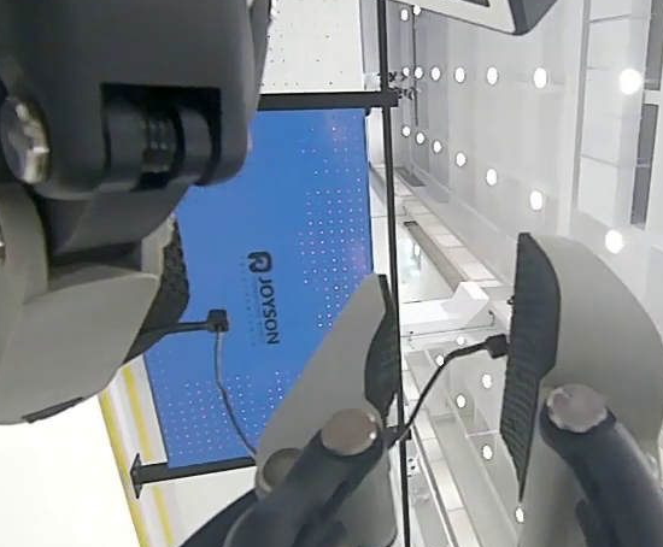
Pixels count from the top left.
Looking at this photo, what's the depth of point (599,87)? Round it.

4.8 meters

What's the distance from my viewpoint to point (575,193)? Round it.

5.3 meters

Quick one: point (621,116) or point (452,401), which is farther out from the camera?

point (452,401)

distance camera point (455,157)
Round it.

7.3 meters

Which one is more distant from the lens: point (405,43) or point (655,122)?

point (405,43)

